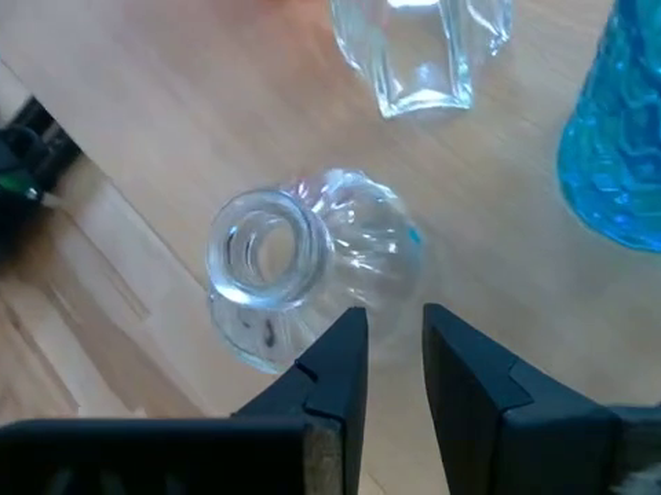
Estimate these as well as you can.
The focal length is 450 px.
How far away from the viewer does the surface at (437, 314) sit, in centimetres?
9.9 centimetres

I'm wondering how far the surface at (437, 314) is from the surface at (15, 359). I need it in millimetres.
448 millimetres

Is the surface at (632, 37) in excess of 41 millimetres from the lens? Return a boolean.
true

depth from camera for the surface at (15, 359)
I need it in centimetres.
41.3 centimetres

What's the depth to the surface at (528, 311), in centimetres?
14.9 centimetres

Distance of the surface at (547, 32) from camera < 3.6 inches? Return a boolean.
false

